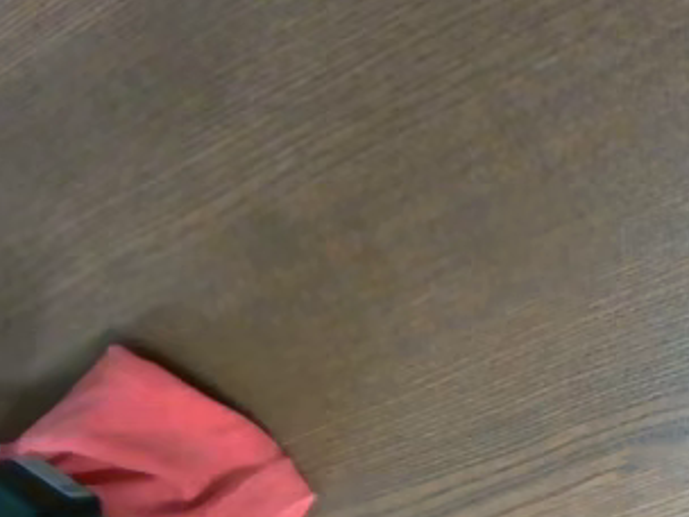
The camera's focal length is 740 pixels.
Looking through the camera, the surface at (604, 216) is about 28.7 cm away.
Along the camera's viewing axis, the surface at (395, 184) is 31.3 cm out.
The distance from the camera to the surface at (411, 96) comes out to 30.7 cm.
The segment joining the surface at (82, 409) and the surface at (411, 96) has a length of 20.1 cm.
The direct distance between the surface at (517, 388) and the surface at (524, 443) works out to 2.5 cm.
